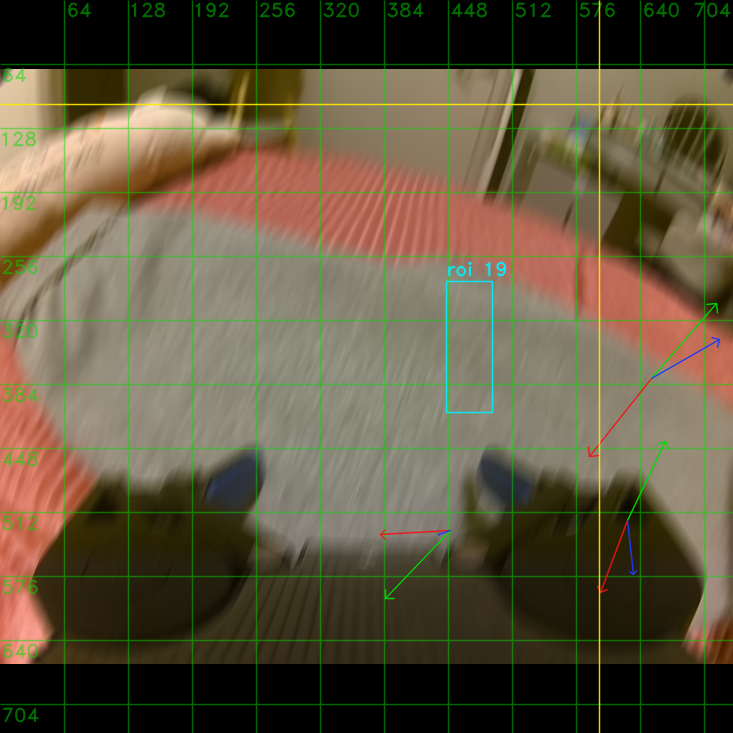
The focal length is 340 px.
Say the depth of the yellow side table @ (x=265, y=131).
1.333 meters
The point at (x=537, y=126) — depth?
1.155 meters
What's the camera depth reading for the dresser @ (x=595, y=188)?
1.006 meters
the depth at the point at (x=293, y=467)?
0.157 meters
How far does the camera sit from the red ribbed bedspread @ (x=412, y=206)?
0.377 meters
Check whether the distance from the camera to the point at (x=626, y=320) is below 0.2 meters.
no
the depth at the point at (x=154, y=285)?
0.210 meters
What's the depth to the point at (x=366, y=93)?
1.319 meters
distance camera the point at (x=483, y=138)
1.305 meters
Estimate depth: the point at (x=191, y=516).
0.070 meters
